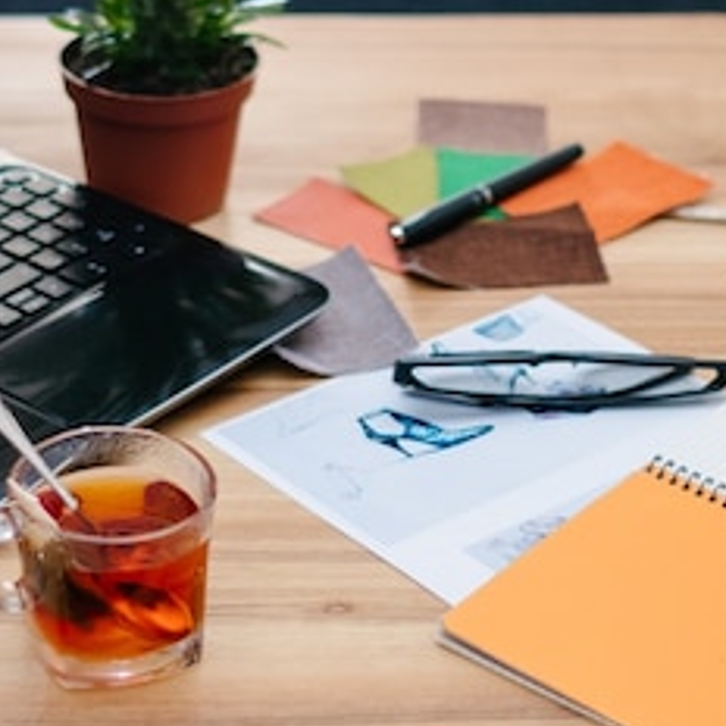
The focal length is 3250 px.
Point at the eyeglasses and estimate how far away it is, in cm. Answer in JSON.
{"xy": [561, 377], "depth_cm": 140.1}
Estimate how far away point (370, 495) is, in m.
1.32
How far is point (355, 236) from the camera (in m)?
1.54
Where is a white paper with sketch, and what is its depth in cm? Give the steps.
Location: (458, 455)
Opposite edges: (220, 449), (721, 398)
Size in the image = √((721 - 220)² + (449 - 398)²) = 504 px
Actual size ≈ 20.8 cm
Depth = focal length · actual size / size in the image = 3250 · 20.8 / 504 = 134.1 cm
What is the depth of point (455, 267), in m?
1.51
